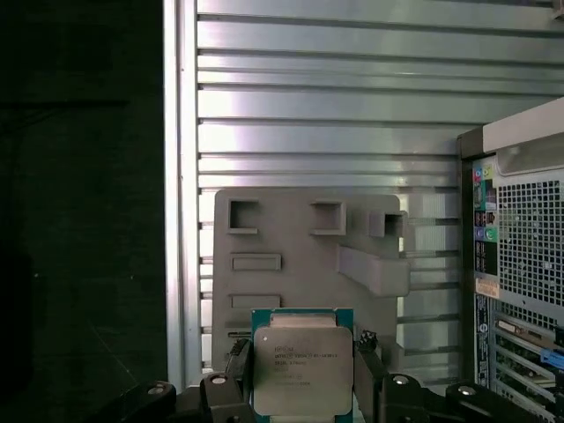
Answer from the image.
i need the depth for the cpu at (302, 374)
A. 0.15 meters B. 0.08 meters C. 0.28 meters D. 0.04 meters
A.
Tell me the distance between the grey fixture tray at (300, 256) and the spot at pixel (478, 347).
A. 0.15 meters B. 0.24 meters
B.
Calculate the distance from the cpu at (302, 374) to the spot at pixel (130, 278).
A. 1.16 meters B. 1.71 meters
A.
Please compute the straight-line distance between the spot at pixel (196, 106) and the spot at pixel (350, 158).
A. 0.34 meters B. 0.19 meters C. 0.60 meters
B.
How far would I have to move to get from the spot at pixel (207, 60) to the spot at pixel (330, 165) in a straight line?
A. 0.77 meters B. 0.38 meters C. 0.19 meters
C.
